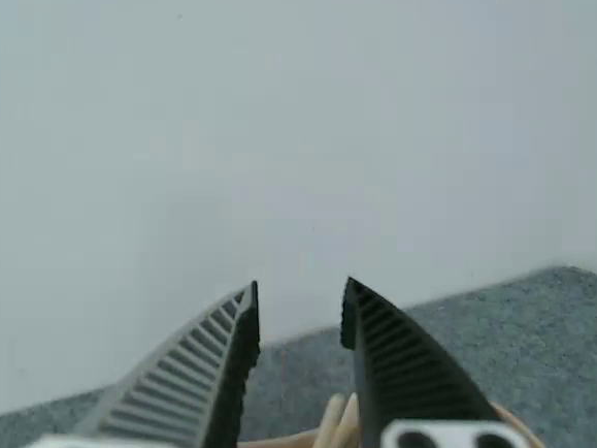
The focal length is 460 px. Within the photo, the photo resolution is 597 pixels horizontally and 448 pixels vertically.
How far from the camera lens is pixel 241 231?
1.254 feet

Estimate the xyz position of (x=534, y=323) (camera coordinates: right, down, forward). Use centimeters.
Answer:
(27.5, 11.6, 54.7)

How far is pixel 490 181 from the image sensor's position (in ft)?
1.639

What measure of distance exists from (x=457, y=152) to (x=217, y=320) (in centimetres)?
39.4

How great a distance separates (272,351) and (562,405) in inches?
11.07

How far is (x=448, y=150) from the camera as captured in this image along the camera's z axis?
44.5cm

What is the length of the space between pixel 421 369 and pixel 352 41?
0.297 m

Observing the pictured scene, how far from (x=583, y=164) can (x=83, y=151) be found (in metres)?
0.553

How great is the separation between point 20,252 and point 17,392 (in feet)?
0.422

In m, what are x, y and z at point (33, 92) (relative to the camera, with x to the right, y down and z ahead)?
(-0.151, -0.075, 0.265)

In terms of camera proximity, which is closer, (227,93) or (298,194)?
(227,93)

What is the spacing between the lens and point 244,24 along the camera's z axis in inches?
11.83

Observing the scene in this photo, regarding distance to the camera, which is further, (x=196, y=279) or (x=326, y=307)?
(x=326, y=307)

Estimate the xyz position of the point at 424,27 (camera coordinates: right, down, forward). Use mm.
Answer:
(98, -153, 364)

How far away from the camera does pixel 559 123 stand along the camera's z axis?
50.3 centimetres

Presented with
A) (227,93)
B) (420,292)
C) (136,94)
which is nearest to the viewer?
(136,94)

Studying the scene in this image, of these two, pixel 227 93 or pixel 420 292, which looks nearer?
pixel 227 93

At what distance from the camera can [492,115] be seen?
44.8 cm

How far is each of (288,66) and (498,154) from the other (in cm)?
26.7

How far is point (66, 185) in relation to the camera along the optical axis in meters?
0.299

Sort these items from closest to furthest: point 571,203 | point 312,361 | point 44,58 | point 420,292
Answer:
point 44,58
point 312,361
point 420,292
point 571,203

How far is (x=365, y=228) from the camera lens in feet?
1.469

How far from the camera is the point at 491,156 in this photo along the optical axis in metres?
0.479
